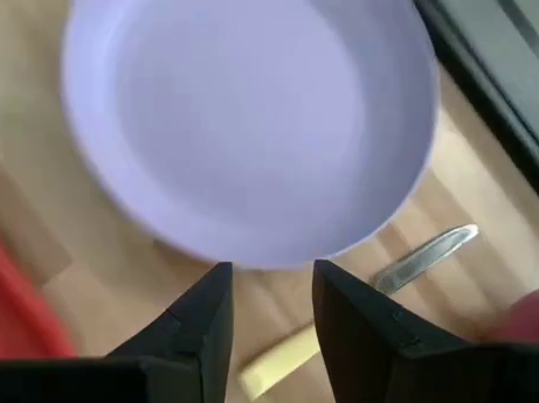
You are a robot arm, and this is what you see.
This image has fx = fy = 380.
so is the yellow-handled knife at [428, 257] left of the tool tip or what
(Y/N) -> N.
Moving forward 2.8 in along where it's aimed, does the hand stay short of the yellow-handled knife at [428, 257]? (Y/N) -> Y.
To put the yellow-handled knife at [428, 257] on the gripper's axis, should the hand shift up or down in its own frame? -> Down.
